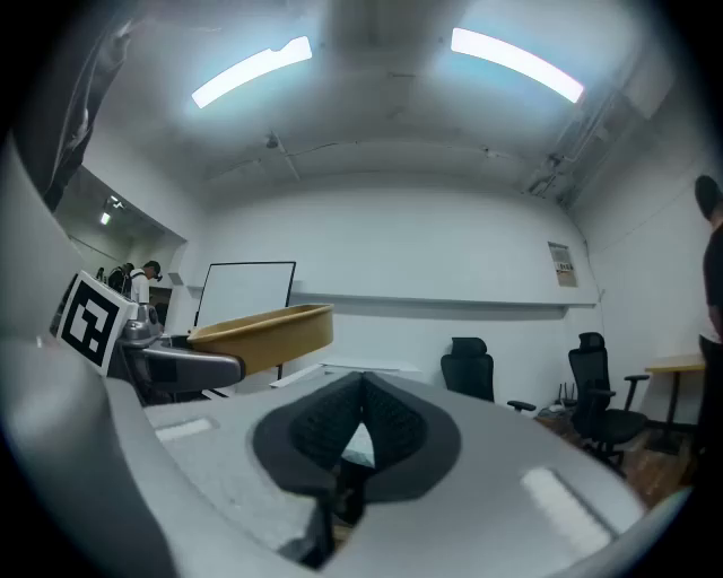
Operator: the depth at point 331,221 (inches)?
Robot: 69.7 inches
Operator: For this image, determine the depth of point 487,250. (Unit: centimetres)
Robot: 149.2 centimetres
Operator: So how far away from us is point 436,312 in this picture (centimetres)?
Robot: 151.2 centimetres
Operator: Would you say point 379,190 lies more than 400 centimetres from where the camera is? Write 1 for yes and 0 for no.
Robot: 0
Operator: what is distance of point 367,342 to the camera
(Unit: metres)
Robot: 1.506 metres
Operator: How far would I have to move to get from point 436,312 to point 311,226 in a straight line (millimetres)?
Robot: 1574 millimetres
